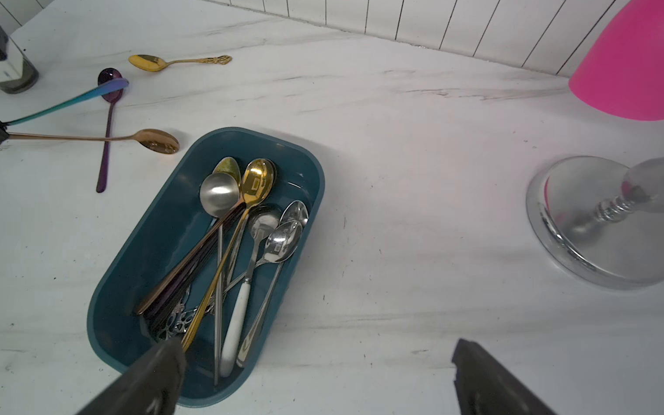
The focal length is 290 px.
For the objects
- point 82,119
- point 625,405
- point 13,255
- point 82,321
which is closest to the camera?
point 625,405

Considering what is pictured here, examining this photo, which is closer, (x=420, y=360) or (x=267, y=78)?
(x=420, y=360)

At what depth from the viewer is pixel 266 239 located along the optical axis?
34.4 cm

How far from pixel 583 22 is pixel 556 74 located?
0.246 ft

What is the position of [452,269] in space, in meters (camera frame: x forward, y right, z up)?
(0.340, 0.133, -0.064)

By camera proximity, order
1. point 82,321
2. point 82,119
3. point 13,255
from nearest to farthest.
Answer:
1. point 82,321
2. point 13,255
3. point 82,119

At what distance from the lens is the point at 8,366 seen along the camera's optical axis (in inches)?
11.62

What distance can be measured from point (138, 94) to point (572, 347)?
639 mm

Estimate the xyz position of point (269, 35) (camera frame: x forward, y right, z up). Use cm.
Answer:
(50.8, -11.4, 29.0)

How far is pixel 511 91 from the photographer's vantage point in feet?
1.475

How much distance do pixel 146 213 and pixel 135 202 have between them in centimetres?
10.5

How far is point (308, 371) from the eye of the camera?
298 millimetres

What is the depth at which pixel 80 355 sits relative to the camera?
0.987ft

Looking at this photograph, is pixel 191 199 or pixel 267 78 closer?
pixel 191 199

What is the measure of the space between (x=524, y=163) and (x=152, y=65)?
0.578 meters

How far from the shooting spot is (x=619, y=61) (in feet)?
0.838

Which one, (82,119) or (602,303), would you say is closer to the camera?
(602,303)

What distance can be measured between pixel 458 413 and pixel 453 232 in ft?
0.546

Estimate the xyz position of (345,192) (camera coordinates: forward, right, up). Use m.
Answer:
(0.379, 0.015, 0.019)

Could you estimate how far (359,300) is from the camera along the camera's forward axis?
32.6cm

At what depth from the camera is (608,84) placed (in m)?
0.266

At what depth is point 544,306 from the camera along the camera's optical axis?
32.5 centimetres

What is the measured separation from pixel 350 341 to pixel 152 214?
238 millimetres
